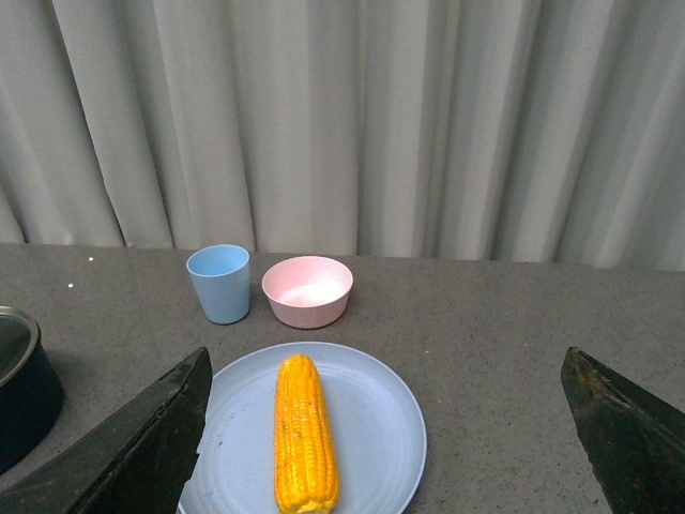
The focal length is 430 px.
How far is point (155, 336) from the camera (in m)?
0.537
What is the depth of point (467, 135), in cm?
63.0
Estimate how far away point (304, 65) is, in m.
0.554
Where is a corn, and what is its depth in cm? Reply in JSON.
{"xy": [303, 432], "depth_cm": 35.4}
